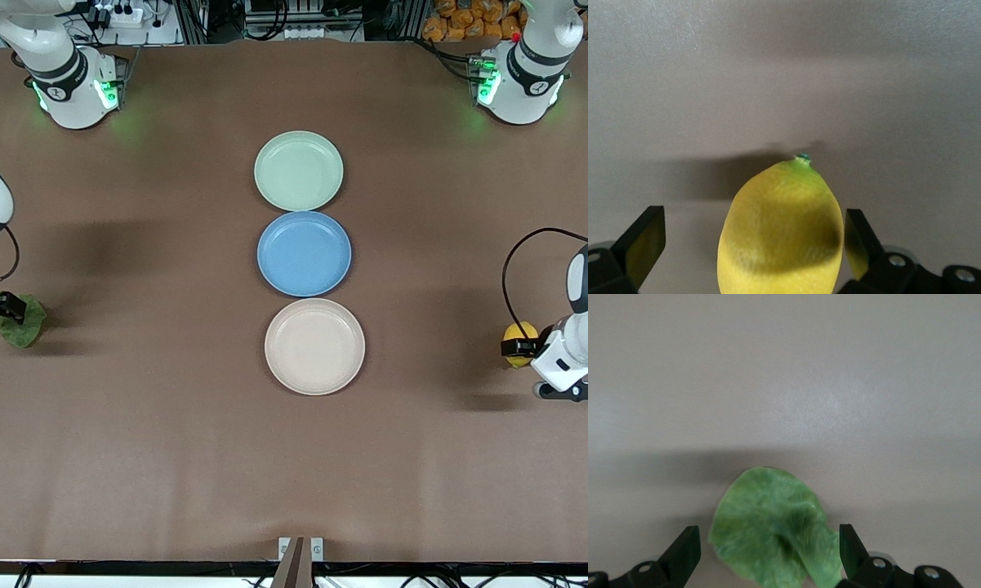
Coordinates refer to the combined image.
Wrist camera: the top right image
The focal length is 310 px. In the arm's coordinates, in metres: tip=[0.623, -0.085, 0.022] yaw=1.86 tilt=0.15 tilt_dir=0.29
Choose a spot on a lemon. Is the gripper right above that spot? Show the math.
Lemon: pixel (780, 230)
Going straight down, the gripper lands at: (755, 223)
Error right in the picture ≈ 0.013 m
Error up in the picture ≈ 0.016 m, after correcting for the viewing angle (in raw pixels, the point is below the landing spot)
Picture right, in the arm's axes = (cos(yaw), sin(yaw)) = (cos(1.86), sin(1.86)) = (-0.285, 0.958)
Picture up, in the arm's axes = (-sin(yaw), cos(yaw)) = (-0.958, -0.285)
Move = error right × picture right + error up × picture up = 0.013 × (-0.285, 0.958) + 0.016 × (-0.958, -0.285) = (-0.019, 0.008) m
Goal = tip + move = (0.623, -0.085) + (-0.019, 0.008) = (0.604, -0.077) m
Length of the move = √((-0.019)² + 0.008²) = 0.021 m
Lined up (within 0.02 m)? 0.021 ≥ 0.02, so no
